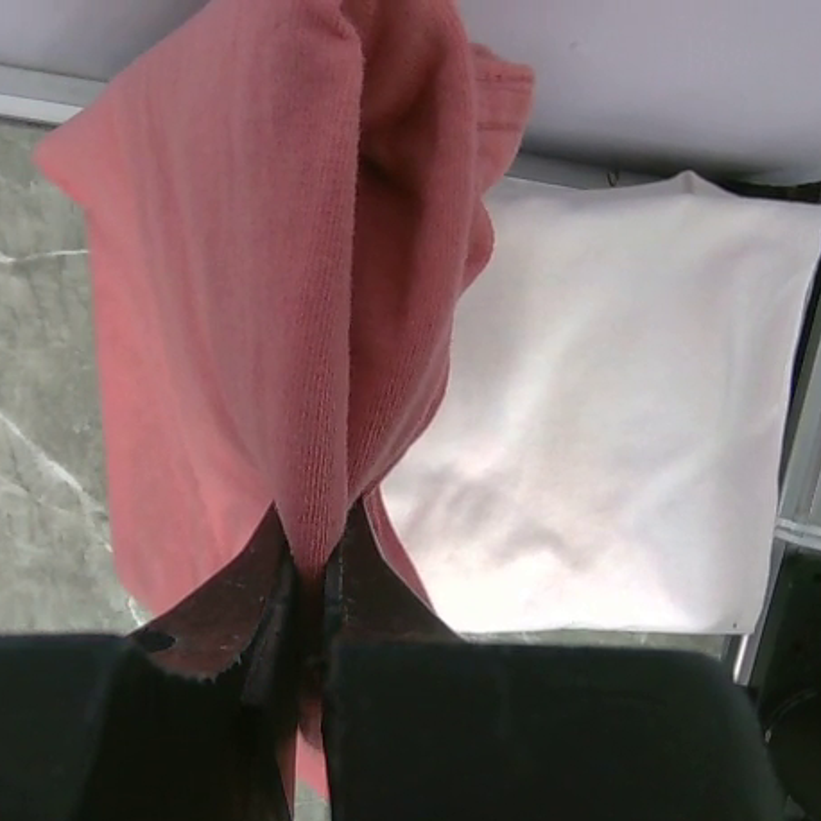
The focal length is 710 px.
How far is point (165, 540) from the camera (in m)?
0.291
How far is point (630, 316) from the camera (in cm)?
32.2
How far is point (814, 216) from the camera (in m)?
0.313
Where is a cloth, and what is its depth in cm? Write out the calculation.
Position in the image: (588, 484)
Endpoints: (560, 626), (631, 189)
Size in the image = sqrt((631 - 560)^2 + (626 - 189)^2) = 443 px
Physical size: about 20.9 cm
Depth = focal length * physical size / size in the image = 710 * 20.9 / 443 = 33.5 cm
